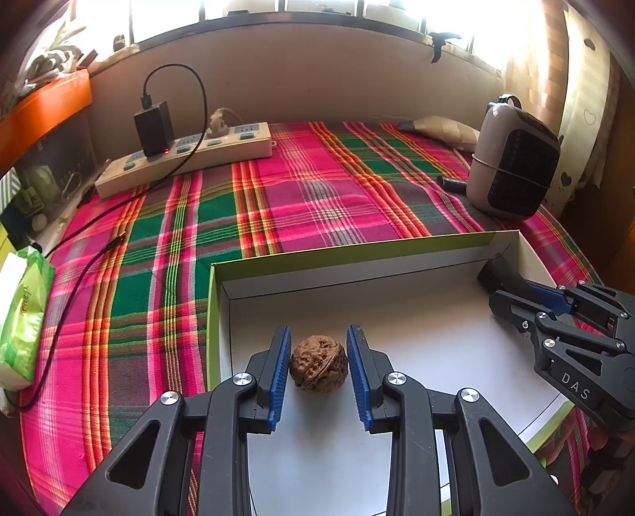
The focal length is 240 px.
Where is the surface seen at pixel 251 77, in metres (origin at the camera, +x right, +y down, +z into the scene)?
(-0.113, -0.329, 0.313)

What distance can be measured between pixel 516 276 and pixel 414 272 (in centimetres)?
8.4

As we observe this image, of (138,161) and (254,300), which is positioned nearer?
(254,300)

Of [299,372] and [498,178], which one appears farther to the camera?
[498,178]

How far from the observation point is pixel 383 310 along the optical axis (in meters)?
0.148

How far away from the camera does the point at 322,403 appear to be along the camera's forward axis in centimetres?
11.2

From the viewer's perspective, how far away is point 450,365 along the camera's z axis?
12.5 centimetres

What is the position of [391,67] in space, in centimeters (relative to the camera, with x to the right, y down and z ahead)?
(14.3, -38.6, 33.1)

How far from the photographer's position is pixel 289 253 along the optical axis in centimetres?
13.0

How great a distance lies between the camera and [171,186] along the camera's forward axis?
0.237 meters

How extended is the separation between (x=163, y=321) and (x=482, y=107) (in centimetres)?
71.7

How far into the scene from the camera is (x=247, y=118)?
36.5cm

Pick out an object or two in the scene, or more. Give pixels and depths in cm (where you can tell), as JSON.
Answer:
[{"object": "shallow green-edged box", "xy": [349, 254], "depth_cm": 14.0}, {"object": "power strip", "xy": [202, 156], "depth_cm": 24.9}, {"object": "green tissue pack", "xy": [22, 313]}, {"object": "plaid cloth", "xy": [317, 190], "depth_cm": 22.7}, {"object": "brown walnut", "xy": [319, 369], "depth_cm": 10.1}]

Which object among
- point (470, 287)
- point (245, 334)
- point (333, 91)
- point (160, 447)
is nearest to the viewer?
point (160, 447)

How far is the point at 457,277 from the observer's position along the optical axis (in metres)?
0.167

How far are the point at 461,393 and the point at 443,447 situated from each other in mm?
70

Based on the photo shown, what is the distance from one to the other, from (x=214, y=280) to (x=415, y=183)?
242 mm

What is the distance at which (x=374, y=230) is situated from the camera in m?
0.197
